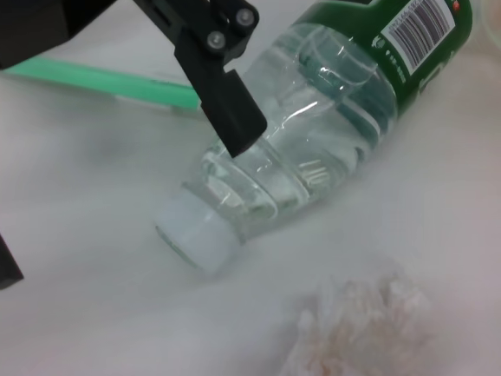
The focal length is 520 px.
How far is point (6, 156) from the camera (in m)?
0.24
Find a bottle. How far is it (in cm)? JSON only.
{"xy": [332, 86], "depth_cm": 19.4}
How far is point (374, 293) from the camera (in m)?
0.22
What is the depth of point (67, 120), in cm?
24.9
